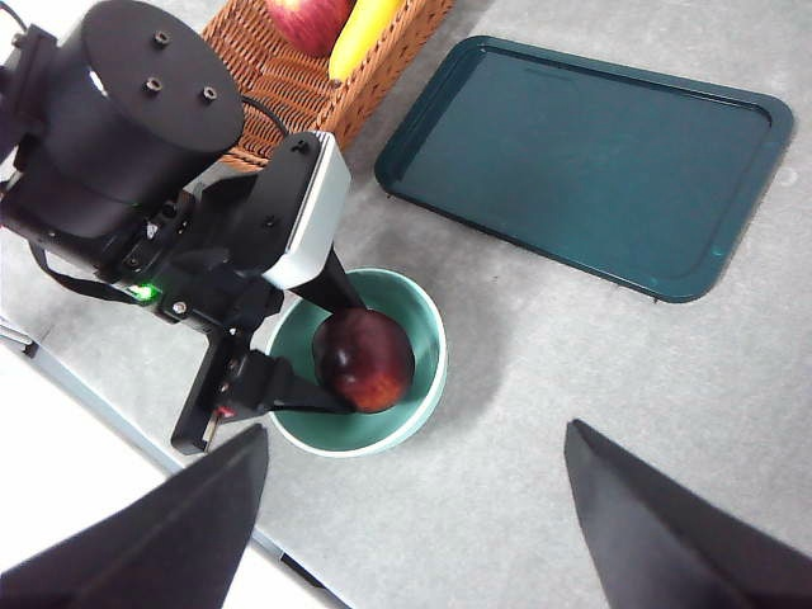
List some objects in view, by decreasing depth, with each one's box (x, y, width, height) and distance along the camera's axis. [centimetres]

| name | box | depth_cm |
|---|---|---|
| brown wicker basket | [203, 0, 250, 170] | 55.0 |
| yellow banana | [329, 0, 74, 81] | 46.4 |
| dark green tray | [376, 37, 417, 265] | 38.8 |
| mint green bowl | [268, 269, 179, 189] | 36.1 |
| red apple | [312, 308, 103, 106] | 30.9 |

